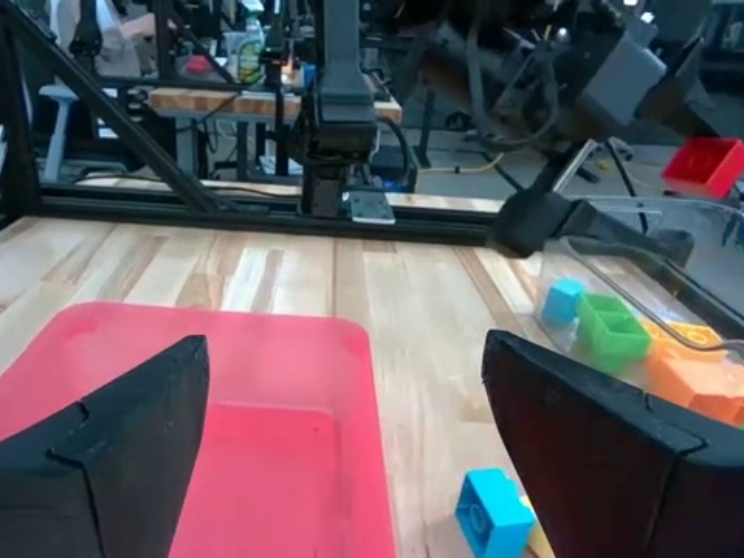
What distance is the blue brick at 564,293 from the robot's fingertips? (in cm) Digits only.
35.3

